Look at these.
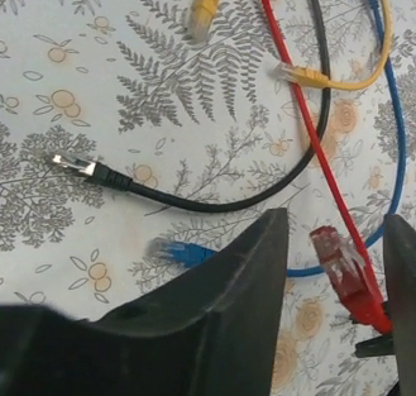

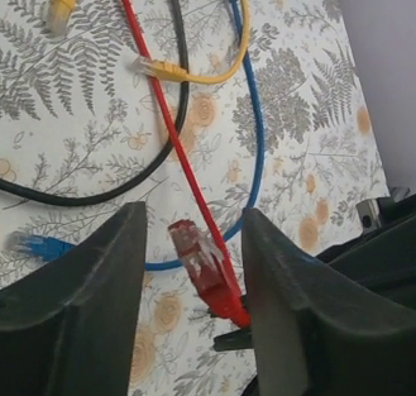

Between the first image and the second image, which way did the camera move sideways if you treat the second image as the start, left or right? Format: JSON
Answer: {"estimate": "left"}
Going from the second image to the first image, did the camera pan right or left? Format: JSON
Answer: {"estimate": "left"}
